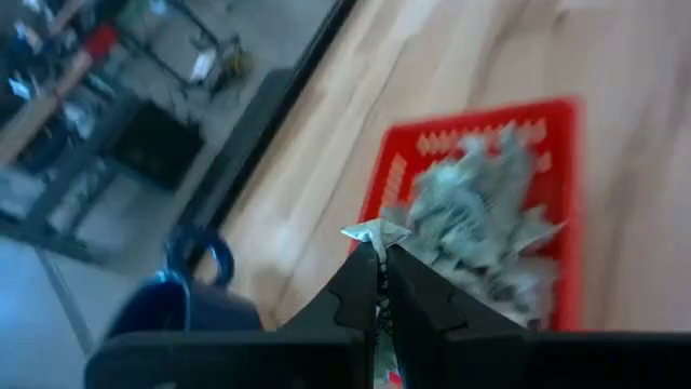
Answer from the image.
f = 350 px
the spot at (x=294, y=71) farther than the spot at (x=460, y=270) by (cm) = 27.4
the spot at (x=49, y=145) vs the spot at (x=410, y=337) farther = spot at (x=49, y=145)
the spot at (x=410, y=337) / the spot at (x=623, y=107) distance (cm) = 22.7
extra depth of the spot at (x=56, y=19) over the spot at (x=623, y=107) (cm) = 222.8
